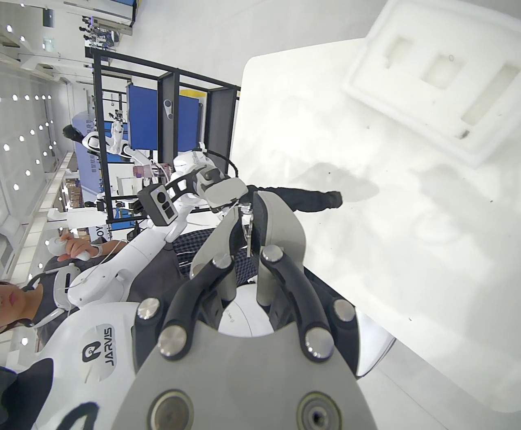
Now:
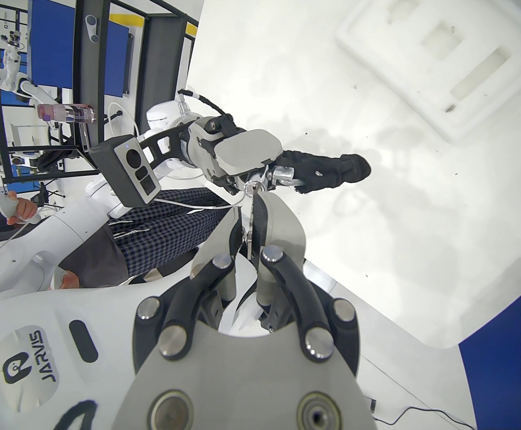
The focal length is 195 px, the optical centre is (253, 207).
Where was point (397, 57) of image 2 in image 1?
[400, 95]
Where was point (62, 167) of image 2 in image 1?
hidden
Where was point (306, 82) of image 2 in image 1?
[325, 129]
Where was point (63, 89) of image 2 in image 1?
[153, 151]
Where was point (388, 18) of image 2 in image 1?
[387, 63]
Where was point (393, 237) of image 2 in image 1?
[431, 275]
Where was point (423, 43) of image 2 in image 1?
[424, 77]
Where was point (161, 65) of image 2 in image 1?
[220, 126]
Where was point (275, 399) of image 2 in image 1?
on the gripper
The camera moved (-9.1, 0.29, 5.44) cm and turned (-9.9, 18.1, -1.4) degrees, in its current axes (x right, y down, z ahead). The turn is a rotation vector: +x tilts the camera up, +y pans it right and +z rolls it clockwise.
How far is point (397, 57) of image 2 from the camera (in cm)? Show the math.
In image 1: (400, 95)
Lens distortion: too large to triangulate
Estimated depth: about 32.0 cm
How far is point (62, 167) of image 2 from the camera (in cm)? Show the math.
In image 1: hidden, so can't triangulate
Estimated depth: about 274.6 cm
